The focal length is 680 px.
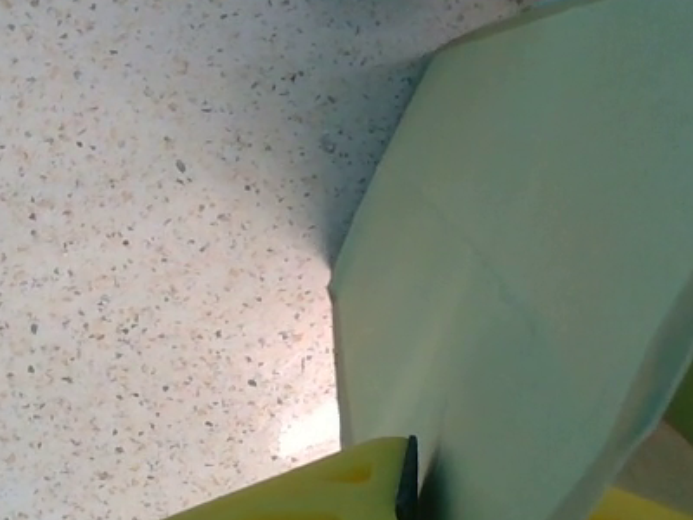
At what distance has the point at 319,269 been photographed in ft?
1.040

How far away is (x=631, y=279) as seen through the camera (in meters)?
0.065

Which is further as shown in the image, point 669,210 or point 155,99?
point 155,99

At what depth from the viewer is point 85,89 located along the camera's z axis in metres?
0.289

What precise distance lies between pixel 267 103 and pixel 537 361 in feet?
0.793

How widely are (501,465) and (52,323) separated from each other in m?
0.278

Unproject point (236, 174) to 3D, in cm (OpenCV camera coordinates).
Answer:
(-4.8, -3.8, 30.3)

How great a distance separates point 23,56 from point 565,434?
28.5 centimetres

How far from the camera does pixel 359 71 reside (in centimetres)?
29.8

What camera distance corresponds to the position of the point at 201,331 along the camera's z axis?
0.318m

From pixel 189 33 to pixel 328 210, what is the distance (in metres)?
0.096

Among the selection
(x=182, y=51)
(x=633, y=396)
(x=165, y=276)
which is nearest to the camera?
(x=633, y=396)

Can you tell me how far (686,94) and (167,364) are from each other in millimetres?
284

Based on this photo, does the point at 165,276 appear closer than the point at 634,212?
No

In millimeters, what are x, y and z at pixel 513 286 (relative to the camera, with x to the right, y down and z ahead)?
(23, 4, 93)

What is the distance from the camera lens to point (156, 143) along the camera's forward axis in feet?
0.974

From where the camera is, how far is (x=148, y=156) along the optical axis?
0.978ft

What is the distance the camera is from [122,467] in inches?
12.98

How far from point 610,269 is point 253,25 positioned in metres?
0.251

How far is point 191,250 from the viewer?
1.015 ft

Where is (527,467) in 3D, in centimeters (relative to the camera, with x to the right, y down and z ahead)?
(1.8, 2.1, 6.8)

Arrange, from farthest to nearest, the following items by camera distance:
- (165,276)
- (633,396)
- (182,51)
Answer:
(165,276) → (182,51) → (633,396)
